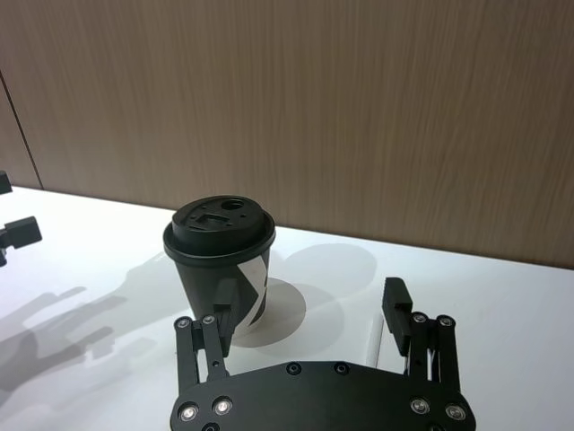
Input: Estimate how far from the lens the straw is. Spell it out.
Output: Thirty centimetres
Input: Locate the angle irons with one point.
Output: Not in this picture
